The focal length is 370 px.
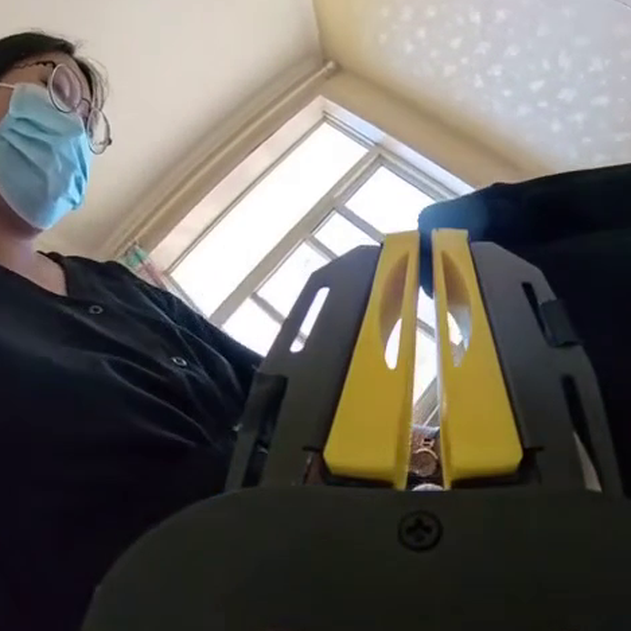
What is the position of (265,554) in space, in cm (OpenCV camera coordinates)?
(-0.9, 3.5, 5.2)

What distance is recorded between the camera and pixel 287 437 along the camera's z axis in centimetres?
7.2

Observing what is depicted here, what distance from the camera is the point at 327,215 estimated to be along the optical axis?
2.57 m

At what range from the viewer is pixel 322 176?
2692 mm

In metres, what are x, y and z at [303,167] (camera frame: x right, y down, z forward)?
(-0.124, -1.110, 2.742)

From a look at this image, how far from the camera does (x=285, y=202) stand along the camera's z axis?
269.9cm

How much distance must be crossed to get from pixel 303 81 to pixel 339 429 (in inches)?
120.93

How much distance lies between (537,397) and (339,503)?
42 millimetres

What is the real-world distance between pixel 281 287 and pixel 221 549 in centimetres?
249.7

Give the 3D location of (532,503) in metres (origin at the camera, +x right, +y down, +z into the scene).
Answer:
(0.030, 0.030, 0.047)

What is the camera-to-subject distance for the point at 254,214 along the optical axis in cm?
272.6

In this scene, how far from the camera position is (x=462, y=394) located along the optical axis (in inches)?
2.75

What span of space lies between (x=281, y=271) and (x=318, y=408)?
2.51m

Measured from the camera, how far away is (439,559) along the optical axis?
0.05 m

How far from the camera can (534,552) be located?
42mm

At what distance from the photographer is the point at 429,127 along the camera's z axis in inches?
90.35
